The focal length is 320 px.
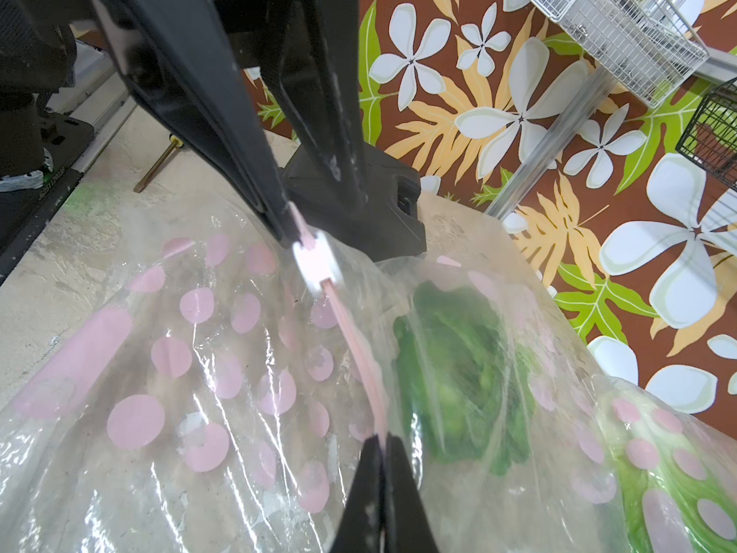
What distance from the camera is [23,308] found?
0.714 feet

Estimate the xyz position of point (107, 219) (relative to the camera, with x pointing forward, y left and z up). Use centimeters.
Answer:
(28.9, 23.1, 4.7)

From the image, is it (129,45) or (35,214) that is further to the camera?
(35,214)

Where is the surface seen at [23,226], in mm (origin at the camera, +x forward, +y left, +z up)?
(251, 263, 35)

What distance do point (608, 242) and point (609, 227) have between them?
0.085 feet

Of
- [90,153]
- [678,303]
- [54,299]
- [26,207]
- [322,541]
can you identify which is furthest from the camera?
[678,303]

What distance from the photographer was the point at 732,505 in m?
0.256

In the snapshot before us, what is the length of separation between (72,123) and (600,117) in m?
0.833

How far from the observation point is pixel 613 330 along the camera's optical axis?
0.536 m

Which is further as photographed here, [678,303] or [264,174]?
[678,303]

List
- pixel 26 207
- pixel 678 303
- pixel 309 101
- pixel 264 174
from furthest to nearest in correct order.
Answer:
pixel 678 303 → pixel 26 207 → pixel 309 101 → pixel 264 174

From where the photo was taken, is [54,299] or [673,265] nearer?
[54,299]

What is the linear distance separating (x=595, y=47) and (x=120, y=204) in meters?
0.598

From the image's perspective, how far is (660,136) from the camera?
0.517 m

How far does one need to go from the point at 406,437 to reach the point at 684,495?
25.5 centimetres

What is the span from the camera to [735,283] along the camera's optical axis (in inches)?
16.18

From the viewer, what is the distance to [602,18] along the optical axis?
0.390 m

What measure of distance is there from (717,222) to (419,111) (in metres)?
0.494

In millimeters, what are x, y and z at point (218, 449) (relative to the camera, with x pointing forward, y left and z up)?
(207, 96, -104)

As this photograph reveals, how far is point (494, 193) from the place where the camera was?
772 mm

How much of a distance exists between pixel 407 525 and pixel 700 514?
34.9 centimetres

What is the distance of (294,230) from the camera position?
0.309ft

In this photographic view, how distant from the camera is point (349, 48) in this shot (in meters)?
0.094
